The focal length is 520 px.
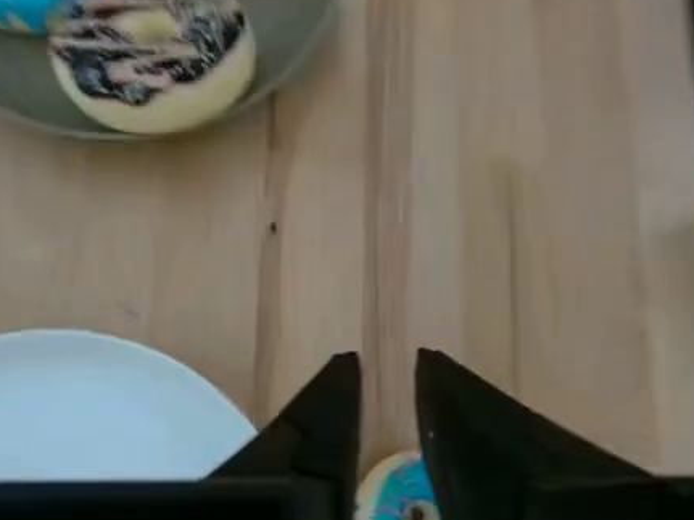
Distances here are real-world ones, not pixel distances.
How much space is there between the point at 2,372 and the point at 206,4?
0.606 feet

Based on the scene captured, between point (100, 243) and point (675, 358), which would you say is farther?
point (675, 358)

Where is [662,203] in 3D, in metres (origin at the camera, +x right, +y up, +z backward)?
(0.179, 0.032, -0.299)

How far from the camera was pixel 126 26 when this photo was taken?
9.09 inches

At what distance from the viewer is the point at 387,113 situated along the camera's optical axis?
28.9 centimetres

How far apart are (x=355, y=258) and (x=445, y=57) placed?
13.4 centimetres

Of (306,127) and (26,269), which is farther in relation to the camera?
(306,127)

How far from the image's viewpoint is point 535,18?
1.057 feet

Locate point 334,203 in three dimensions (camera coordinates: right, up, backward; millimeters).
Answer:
(-7, 29, -270)

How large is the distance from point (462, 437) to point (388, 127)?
23.3 centimetres

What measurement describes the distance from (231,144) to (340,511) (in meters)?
0.233

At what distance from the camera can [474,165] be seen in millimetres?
288

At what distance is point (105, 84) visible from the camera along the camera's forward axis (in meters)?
0.222

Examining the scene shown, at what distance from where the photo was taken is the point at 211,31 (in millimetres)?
234

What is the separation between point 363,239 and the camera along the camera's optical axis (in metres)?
0.267

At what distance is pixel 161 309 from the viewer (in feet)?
0.798

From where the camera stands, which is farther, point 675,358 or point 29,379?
point 675,358
